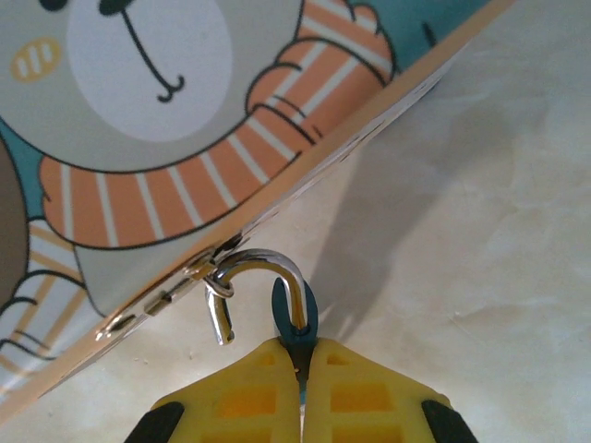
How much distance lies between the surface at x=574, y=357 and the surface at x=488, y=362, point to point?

0.025 m

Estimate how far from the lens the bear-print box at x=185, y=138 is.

0.043 m

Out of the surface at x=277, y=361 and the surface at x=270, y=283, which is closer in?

The surface at x=277, y=361

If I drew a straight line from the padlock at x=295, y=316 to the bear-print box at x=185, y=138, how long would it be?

0.062 m

